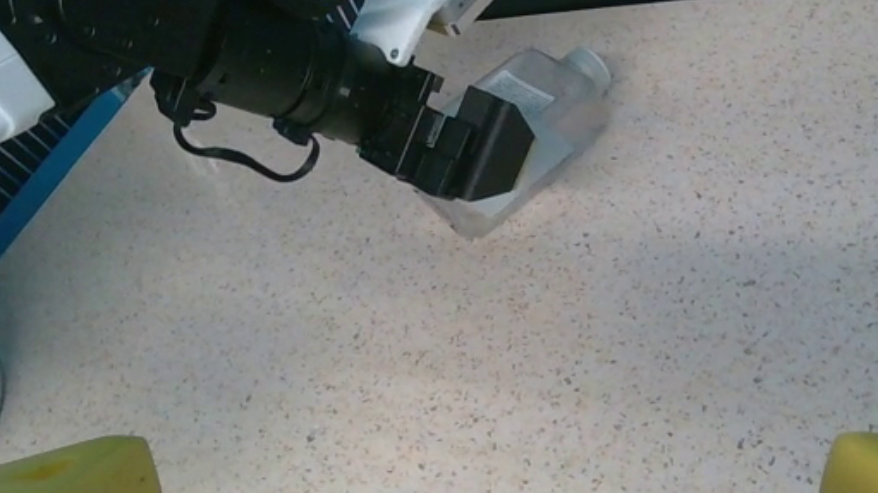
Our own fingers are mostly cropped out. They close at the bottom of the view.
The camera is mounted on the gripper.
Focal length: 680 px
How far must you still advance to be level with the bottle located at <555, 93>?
375 millimeters

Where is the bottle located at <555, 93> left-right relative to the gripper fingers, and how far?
50 millimeters right

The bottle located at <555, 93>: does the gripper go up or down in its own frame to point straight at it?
down

